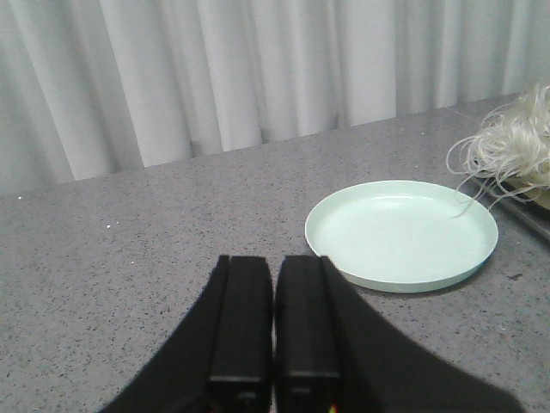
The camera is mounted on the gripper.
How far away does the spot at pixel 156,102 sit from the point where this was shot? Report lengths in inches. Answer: about 26.7in
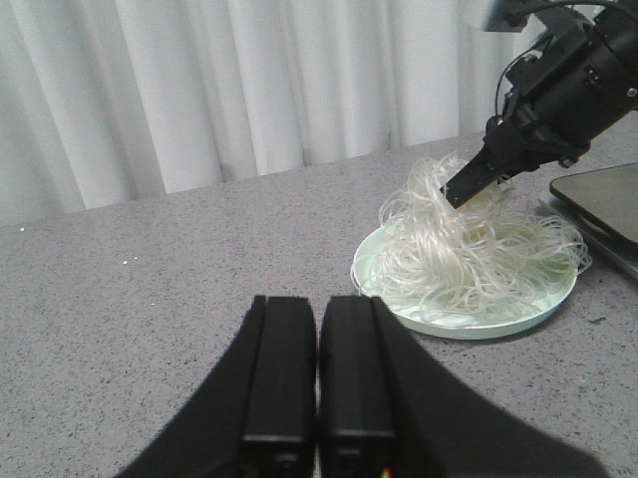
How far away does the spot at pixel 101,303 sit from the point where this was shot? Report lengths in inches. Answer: about 19.0in
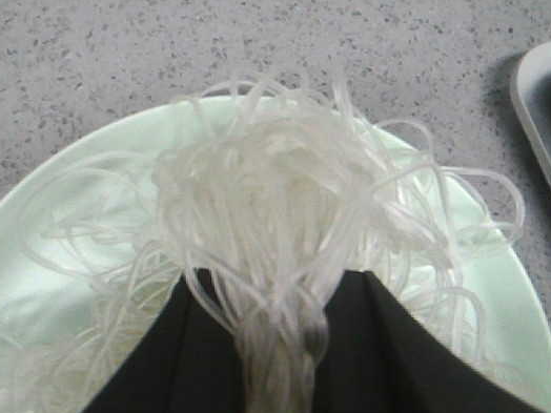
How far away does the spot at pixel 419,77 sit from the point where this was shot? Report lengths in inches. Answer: about 7.9in
